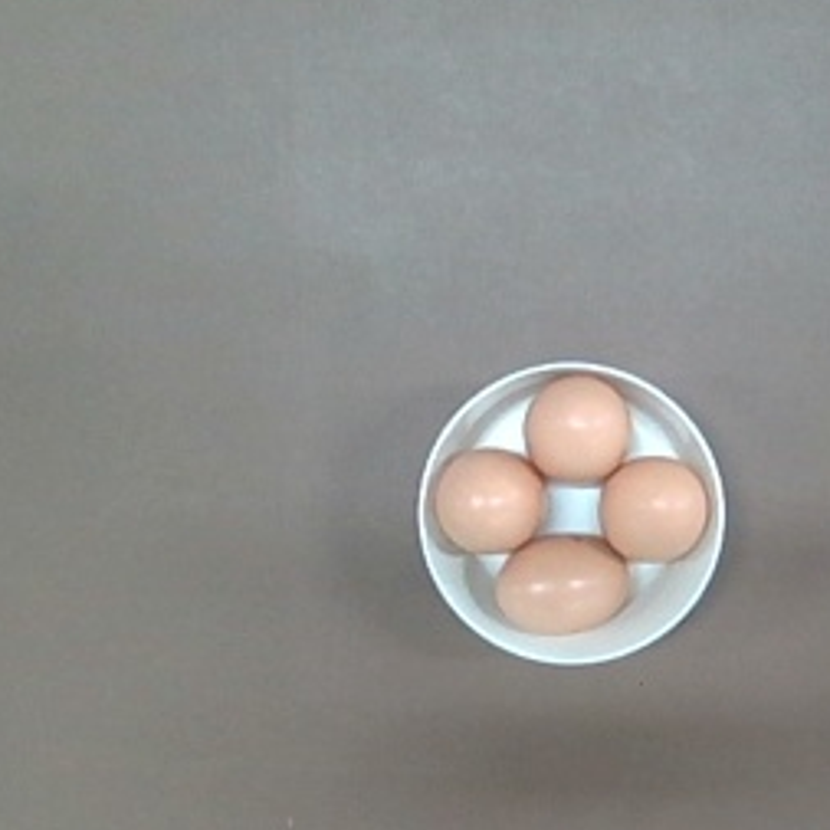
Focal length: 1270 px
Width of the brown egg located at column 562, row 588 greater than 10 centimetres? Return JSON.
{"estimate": false}
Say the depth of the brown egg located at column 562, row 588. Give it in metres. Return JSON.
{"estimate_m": 0.504}
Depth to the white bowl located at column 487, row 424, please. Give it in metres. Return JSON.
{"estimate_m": 0.520}
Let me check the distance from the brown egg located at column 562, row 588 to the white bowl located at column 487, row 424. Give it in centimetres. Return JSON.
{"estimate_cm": 7.5}
